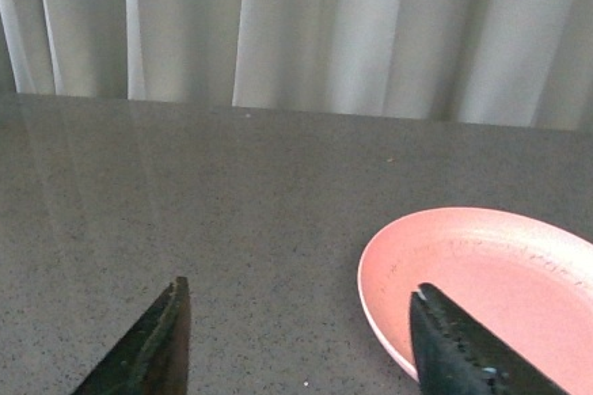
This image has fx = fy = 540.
<question>How far left or right should I steer the arm to line up with the plate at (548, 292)? Don't use digits.</question>
<answer>right by twenty-four centimetres</answer>
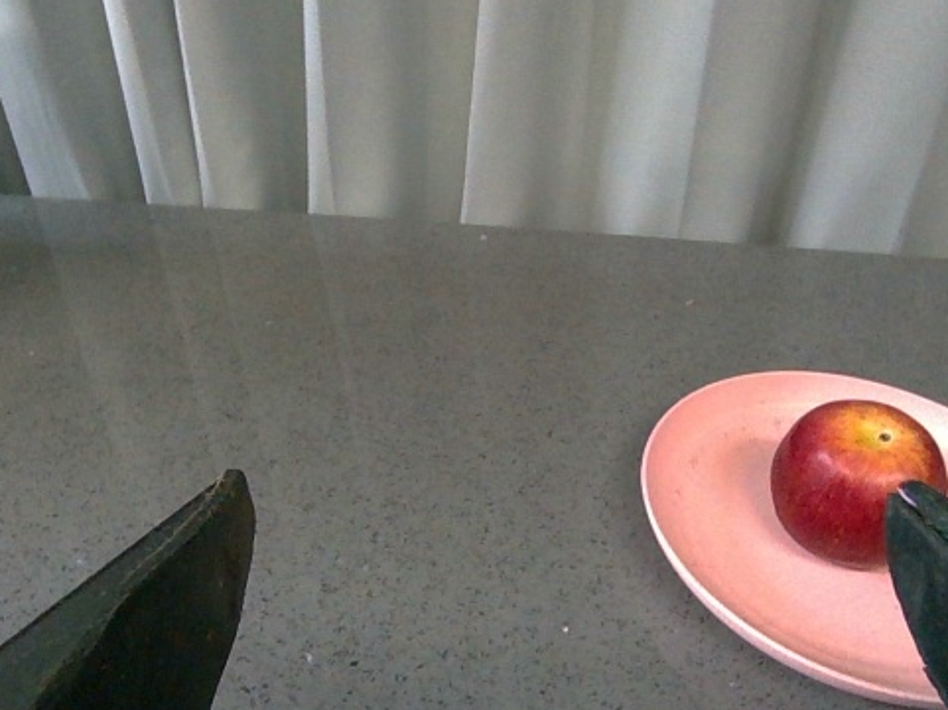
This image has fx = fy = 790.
<question>How far left or right should I steer the arm to line up with the apple? Don't use digits.</question>
<answer>right by sixteen centimetres</answer>
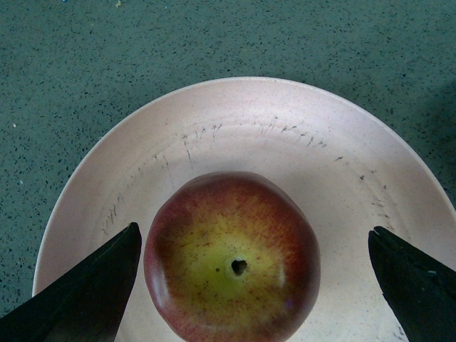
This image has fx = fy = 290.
<question>How far left or right should I steer the arm to line up with the plate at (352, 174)? Don't use digits.</question>
<answer>right by seven centimetres</answer>
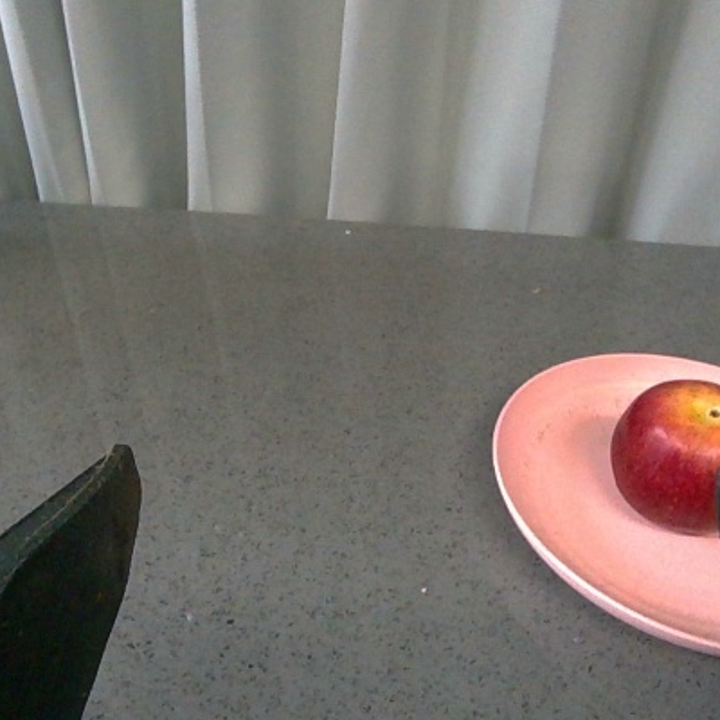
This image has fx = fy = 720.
<question>How far left or right should I steer the arm to line up with the apple? Don't use digits.</question>
<answer>right by sixteen centimetres</answer>
